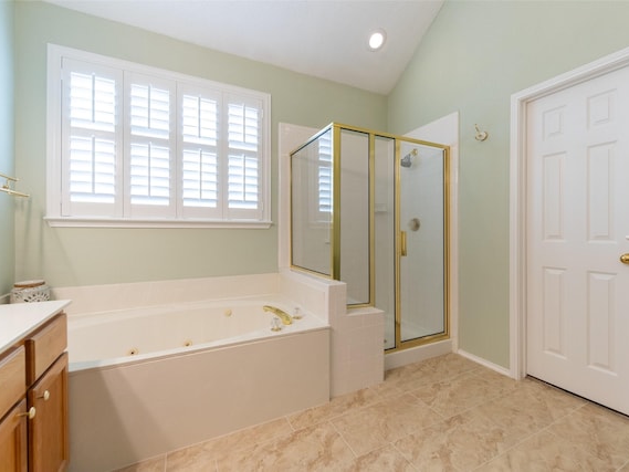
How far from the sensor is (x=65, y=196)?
207cm

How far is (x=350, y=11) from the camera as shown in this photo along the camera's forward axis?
2.42 m

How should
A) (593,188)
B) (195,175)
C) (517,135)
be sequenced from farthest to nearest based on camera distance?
(195,175) → (517,135) → (593,188)

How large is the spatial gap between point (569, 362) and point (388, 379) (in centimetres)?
116

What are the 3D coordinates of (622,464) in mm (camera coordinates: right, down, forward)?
(1387, 1027, 1242)

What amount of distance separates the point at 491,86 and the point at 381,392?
238cm

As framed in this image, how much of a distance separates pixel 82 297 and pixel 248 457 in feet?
5.40

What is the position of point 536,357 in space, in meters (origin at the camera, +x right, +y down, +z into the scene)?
(1.57, 0.86, 1.97)

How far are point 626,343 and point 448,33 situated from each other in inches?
103

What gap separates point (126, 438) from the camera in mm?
1368

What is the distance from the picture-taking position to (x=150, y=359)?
141 centimetres

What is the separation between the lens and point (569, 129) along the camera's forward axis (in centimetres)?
177

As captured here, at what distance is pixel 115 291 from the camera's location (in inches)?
86.9

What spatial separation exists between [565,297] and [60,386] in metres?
2.71

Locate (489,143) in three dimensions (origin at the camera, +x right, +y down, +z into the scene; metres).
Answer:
(1.35, -0.72, 2.18)

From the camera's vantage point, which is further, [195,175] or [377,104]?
[377,104]

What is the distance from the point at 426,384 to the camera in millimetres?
1979

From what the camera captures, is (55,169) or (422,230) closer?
(55,169)

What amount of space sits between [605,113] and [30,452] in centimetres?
300

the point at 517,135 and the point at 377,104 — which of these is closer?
the point at 517,135

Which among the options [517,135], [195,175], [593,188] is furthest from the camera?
[195,175]

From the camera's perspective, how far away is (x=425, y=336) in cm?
245

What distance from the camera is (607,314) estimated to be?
162 cm
